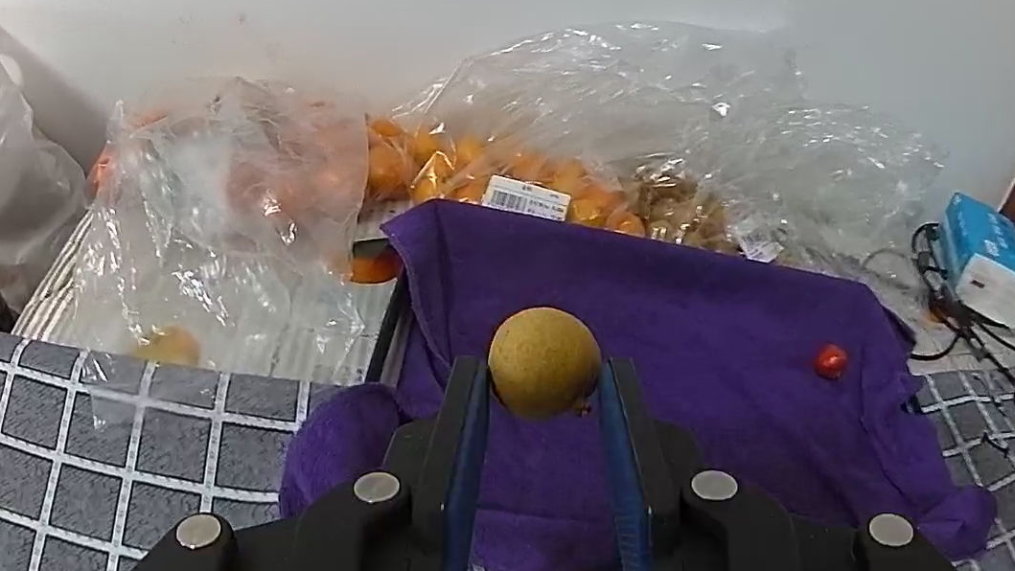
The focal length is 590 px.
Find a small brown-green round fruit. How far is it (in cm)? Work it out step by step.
Location: (544, 360)
Edge pixels: (544, 308), (544, 420)
Size in the image = 420 − 308 = 112 px
Physical size ≈ 2.4 cm
Depth = focal length × physical size / size in the image = 590 × 2.4 / 112 = 12.6 cm
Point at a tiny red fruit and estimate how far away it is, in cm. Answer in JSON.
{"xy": [830, 360], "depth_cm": 34.7}
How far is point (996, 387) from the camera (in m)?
0.377
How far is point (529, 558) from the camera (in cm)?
21.7
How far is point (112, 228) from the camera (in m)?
0.263
